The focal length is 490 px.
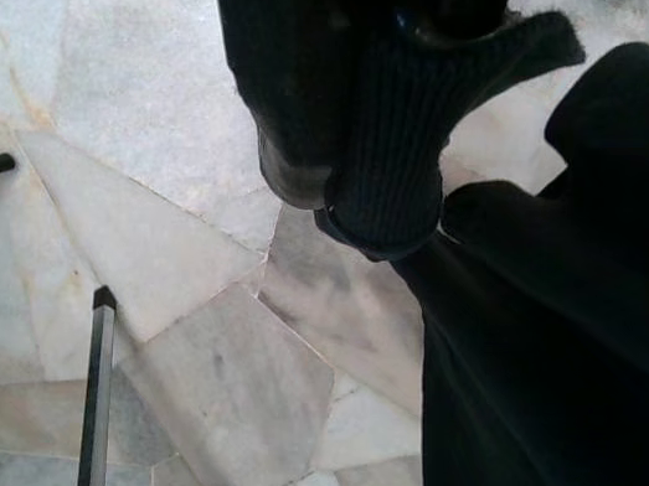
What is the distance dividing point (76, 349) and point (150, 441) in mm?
181

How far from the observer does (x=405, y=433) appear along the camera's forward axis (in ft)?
2.430

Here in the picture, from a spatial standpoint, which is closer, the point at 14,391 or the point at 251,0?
the point at 251,0

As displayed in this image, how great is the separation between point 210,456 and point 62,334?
287mm

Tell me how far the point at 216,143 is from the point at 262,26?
1.917ft

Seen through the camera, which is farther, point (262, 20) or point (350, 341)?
point (350, 341)

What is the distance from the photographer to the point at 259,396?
734mm

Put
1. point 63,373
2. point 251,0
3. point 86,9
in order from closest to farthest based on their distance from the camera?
point 251,0
point 86,9
point 63,373

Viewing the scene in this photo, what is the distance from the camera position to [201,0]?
603mm

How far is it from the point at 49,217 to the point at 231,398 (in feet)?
1.184

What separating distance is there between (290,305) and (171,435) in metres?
0.284

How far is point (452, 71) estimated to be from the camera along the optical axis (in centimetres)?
8.5

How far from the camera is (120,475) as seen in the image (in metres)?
0.784

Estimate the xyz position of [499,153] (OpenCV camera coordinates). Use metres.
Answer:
(0.220, -0.113, 0.624)

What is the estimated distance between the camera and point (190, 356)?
72.2 cm

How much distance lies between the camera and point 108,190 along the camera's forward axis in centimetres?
66.5

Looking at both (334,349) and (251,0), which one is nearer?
(251,0)

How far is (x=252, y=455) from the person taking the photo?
2.506ft

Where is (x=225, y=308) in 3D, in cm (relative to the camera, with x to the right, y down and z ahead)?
(-13.9, 9.1, 70.0)

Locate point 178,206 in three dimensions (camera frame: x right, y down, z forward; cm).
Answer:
(-19.6, -4.9, 66.6)

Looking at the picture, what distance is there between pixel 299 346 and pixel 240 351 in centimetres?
8.6

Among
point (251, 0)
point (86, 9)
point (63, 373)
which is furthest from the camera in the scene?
point (63, 373)

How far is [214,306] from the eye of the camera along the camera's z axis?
2.296 feet
